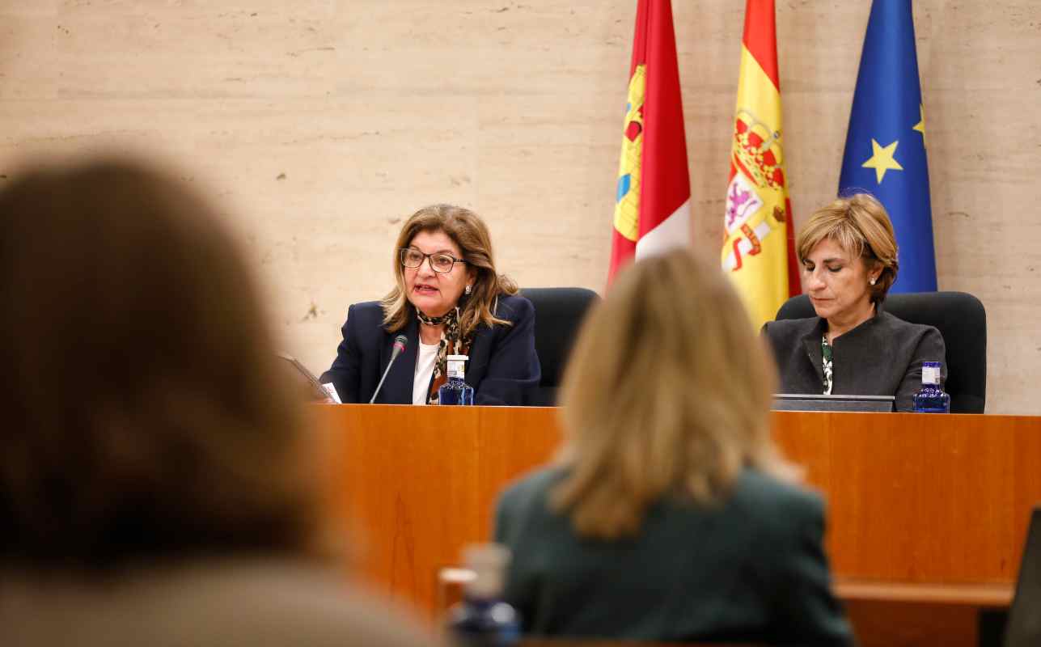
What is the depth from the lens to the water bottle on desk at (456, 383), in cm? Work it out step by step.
Edges: (456, 354), (456, 405)
Physical size across the view ≈ 15.9 cm
Size in pixels = 405 - 354 = 51 px
Focal length ≈ 2460 px
Distance = focal length × physical size / size in pixels = 2460 × 15.9 / 51 = 766.9 cm
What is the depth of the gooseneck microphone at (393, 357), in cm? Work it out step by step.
Edges: (403, 335), (374, 403)
Physical size across the view ≈ 23.8 cm
Size in pixels = √((403 - 374)² + (403 - 335)²) = 74 px
Distance = focal length × physical size / size in pixels = 2460 × 23.8 / 74 = 791.2 cm
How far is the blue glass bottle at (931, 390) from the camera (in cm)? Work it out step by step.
Edges: (931, 361), (931, 413)
Physical size across the view ≈ 15.5 cm
Size in pixels = 413 - 361 = 52 px
Distance = focal length × physical size / size in pixels = 2460 × 15.5 / 52 = 733.3 cm
